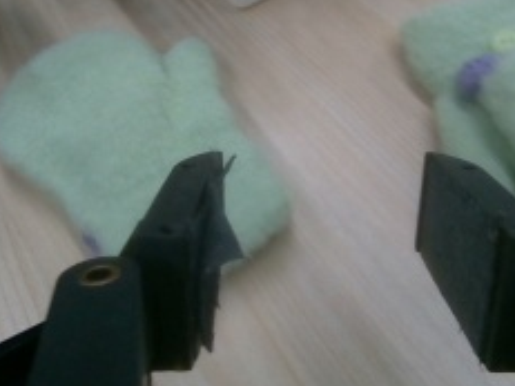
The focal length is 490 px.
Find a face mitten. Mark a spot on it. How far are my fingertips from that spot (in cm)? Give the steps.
Where the fingertips would meet: at (316, 184), depth ~ 11.2 cm
Face mitten: at (112, 108), depth ~ 16.6 cm
Ahead = object depth - fingertip depth = 16.6 - 11.2 = 5.4 cm
Right of the fingertips ~ -6.6 cm
Down from the fingertips ~ -2.3 cm
Distance = sqrt(ahead**2 + right**2 + down**2) = sqrt(5.4**2 + (-6.6)**2 + (-2.3)**2) = 8.8 cm
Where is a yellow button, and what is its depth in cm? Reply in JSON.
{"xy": [507, 39], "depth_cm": 17.8}
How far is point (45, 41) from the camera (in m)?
0.22
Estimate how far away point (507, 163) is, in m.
0.15
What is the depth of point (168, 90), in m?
0.17
